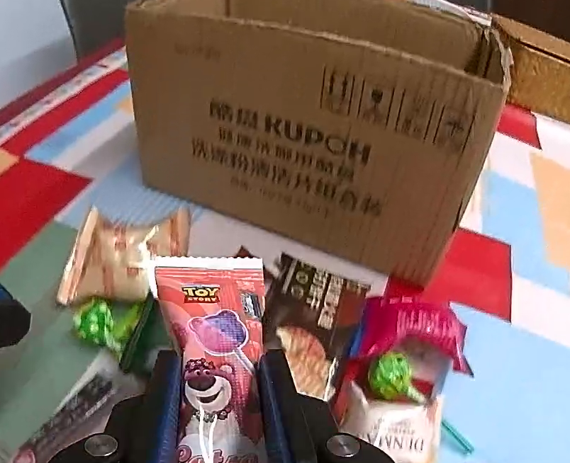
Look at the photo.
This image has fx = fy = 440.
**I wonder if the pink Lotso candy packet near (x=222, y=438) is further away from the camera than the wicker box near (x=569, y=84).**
No

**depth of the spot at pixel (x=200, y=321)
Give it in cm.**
About 12.9 centimetres

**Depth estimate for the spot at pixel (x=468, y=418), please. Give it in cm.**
About 22.4 centimetres

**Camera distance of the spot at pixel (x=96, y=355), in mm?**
About 232 millimetres

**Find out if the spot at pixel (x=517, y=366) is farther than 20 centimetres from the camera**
Yes

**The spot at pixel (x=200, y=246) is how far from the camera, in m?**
About 0.303 metres

